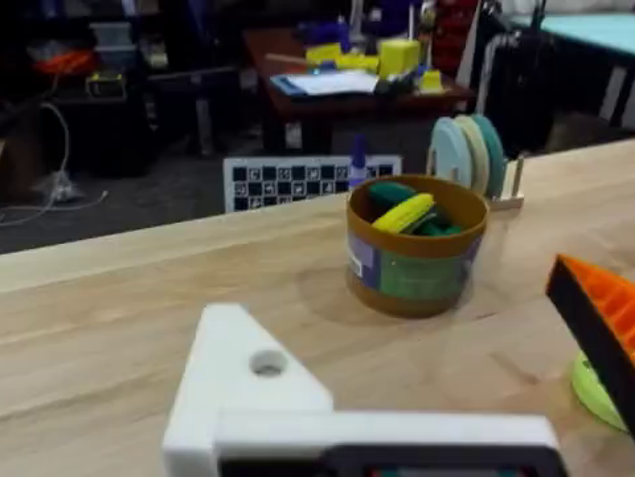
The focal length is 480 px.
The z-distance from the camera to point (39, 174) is 117 in.
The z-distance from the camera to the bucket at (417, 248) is 17 in.
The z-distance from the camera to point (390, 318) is 19 in.
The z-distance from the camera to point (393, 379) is 16 in.
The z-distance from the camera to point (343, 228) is 25 in.
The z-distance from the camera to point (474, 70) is 118 in.
